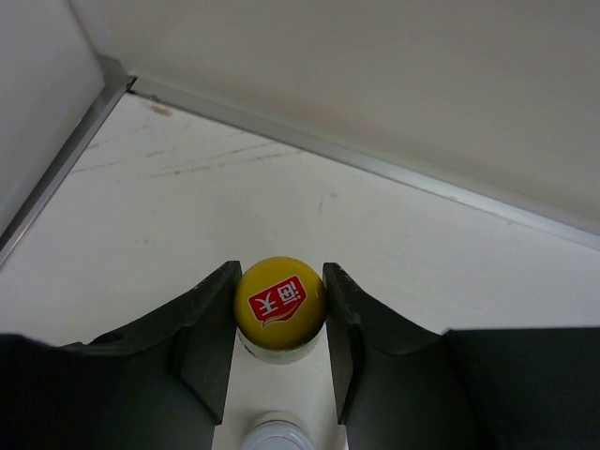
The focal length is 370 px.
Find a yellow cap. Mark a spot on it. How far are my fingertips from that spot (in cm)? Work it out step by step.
Where the fingertips would meet: at (281, 271), depth ≈ 14.9 cm
Yellow cap: at (279, 308), depth ≈ 12.3 cm
Forward = object depth − fingertip depth = 12.3 − 14.9 = -2.6 cm
Right of the fingertips ≈ 0.0 cm
Down from the fingertips ≈ 1.0 cm
Distance = √(forward² + right² + down²) = √((-2.6)² + 0.0² + 1.0²) = 2.8 cm
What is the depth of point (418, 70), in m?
0.340
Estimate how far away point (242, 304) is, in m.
0.124
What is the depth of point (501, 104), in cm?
34.2
